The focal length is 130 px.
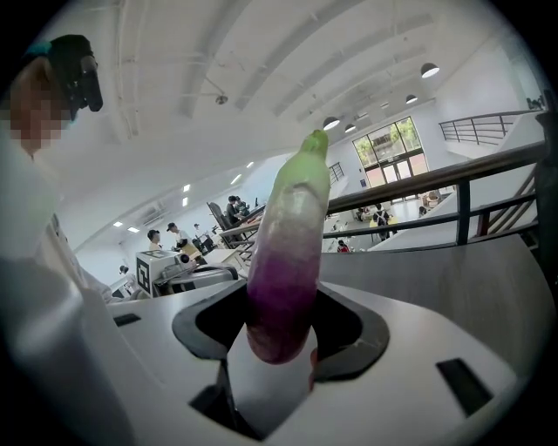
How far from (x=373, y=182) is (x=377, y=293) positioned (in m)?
7.664

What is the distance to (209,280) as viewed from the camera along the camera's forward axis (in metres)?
0.153

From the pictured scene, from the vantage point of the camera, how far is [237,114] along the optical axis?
2.848 metres

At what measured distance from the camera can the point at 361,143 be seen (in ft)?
17.965

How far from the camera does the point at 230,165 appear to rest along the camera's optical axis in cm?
271.7

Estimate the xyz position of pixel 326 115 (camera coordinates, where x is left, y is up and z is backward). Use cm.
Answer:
(-195.5, 431.6, -457.1)

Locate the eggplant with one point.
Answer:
[288,261]

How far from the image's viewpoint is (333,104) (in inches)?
153.44

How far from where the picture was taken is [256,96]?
261.4 centimetres

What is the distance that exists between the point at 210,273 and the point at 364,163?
7760 millimetres

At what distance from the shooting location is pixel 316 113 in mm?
4309

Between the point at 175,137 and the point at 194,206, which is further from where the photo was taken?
the point at 194,206

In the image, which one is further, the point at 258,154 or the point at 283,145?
the point at 283,145

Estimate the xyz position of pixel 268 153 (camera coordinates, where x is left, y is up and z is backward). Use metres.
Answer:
(0.352, 1.836, -3.567)

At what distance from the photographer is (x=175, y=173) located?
1906mm

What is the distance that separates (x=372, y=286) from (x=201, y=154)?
3076 millimetres

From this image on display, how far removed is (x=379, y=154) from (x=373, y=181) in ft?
4.752

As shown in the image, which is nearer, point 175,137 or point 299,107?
point 175,137
